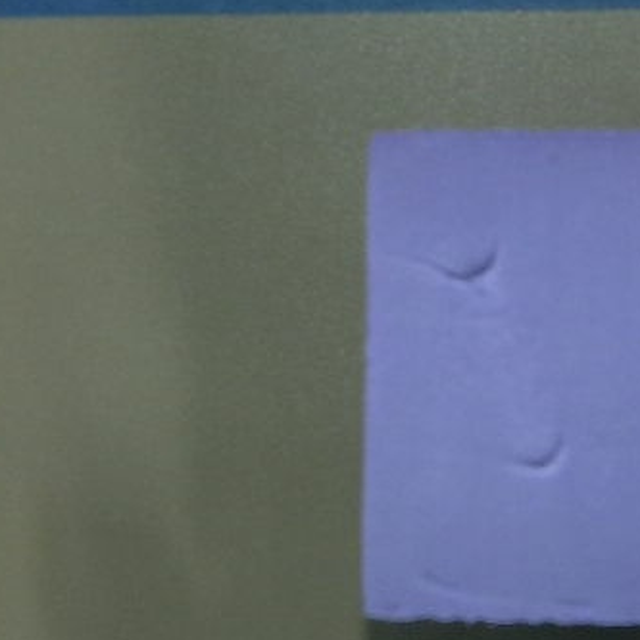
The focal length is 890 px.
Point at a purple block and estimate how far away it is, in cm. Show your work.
Location: (621, 394)
Edges: (615, 624), (619, 134)
Size in pixels = √((619 - 615)² + (624 - 134)²) = 490 px
Physical size ≈ 5.9 cm
Distance = focal length · physical size / size in pixels = 890 · 5.9 / 490 = 10.7 cm
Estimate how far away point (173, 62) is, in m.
0.169
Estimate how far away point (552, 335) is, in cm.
10.8
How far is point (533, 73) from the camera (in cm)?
16.7
